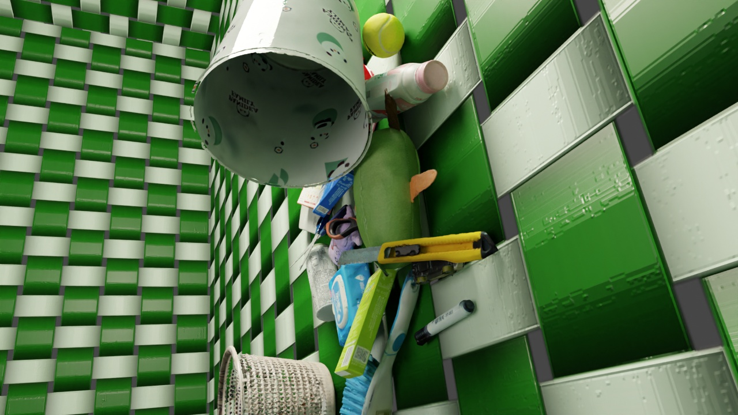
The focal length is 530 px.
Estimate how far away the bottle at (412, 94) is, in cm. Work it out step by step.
Edges: (366, 101), (447, 72)
True size parallel to the image plane ≈ 12.3 cm
Size in the image = √((447 − 366)² + (101 − 72)²) = 86 px
Depth = focal length × true size ÷ size in the image = 530 × 12.3 ÷ 86 = 75.8 cm
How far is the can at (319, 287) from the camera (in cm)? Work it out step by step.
Edges: (317, 243), (330, 321)
True size parallel to the image plane ≈ 15.0 cm
Size in the image = √((330 − 317)² + (321 − 243)²) = 79 px
Depth = focal length × true size ÷ size in the image = 530 × 15.0 ÷ 79 = 100.6 cm
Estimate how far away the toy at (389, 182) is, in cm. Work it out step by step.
Edges: (385, 91), (379, 252)
True size parallel to the image plane ≈ 22.5 cm
Size in the image = √((385 − 379)² + (252 − 91)²) = 161 px
Depth = focal length × true size ÷ size in the image = 530 × 22.5 ÷ 161 = 74.1 cm
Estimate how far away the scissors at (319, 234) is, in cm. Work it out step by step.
Edges: (348, 204), (297, 269)
True size parallel to the image plane ≈ 15.8 cm
Size in the image = √((348 − 297)² + (269 − 204)²) = 83 px
Depth = focal length × true size ÷ size in the image = 530 × 15.8 ÷ 83 = 100.9 cm
